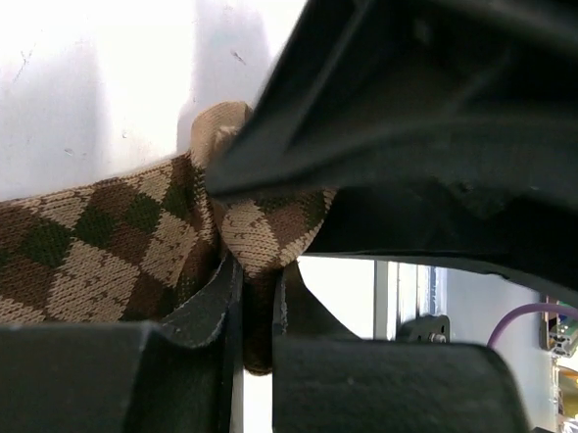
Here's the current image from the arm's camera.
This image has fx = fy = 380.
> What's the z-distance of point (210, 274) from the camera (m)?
0.14 m
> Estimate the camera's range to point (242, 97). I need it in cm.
18 cm
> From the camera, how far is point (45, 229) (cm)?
11 cm
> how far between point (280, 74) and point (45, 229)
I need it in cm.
8 cm
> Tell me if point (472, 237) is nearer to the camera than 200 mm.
yes
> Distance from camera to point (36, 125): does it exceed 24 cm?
no
